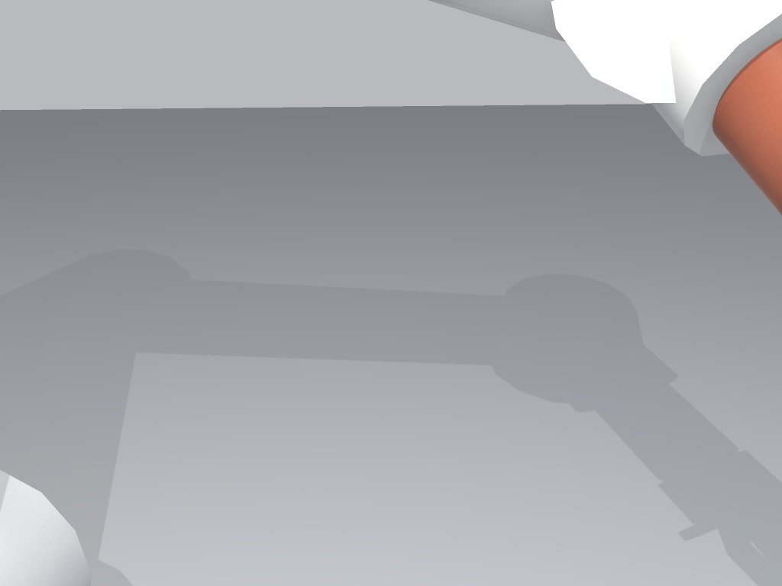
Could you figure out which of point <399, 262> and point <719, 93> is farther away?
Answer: Point <399, 262>
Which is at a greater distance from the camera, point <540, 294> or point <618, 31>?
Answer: Point <540, 294>
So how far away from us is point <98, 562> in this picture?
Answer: Approximately 57.7 cm
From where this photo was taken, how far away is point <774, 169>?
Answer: Approximately 28.9 cm
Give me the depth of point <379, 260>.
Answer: Approximately 134.2 cm
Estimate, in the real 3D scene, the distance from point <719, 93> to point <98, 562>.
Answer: Approximately 49.8 cm
